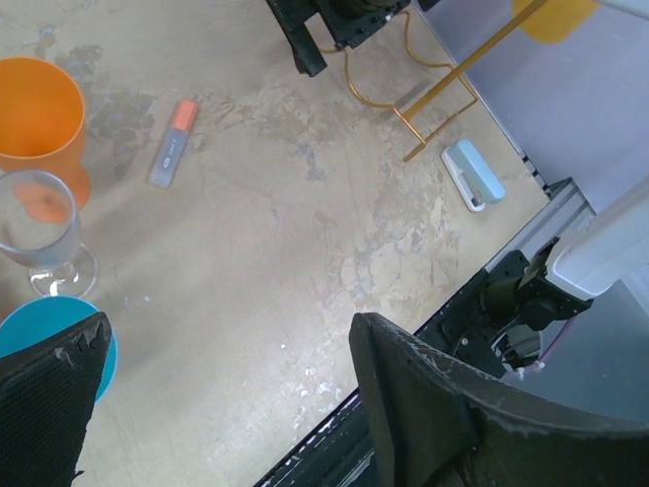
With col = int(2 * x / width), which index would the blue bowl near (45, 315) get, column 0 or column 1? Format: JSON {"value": "column 0"}
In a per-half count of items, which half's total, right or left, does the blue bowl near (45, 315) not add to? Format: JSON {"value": "right"}
